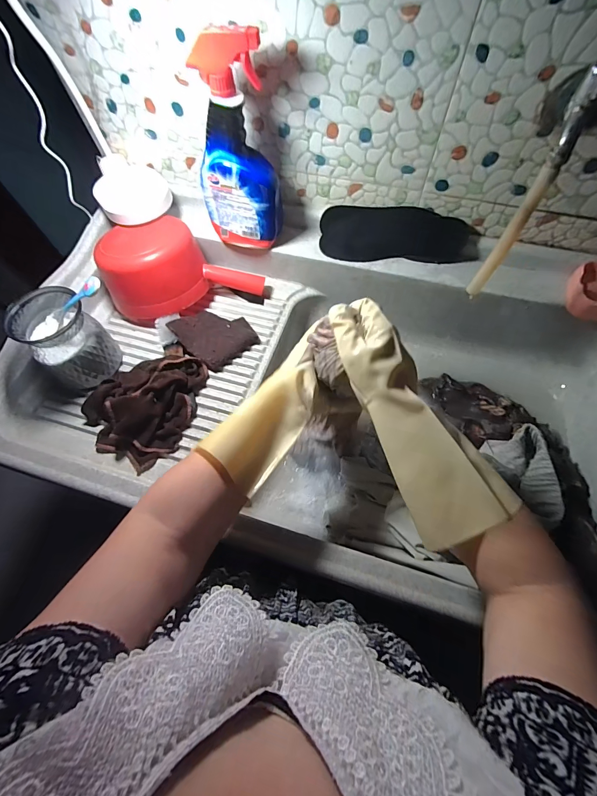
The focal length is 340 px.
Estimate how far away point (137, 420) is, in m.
0.486
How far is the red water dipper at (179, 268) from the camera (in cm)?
60.1
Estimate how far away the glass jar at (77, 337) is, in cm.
52.4
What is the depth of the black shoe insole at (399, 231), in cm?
57.7
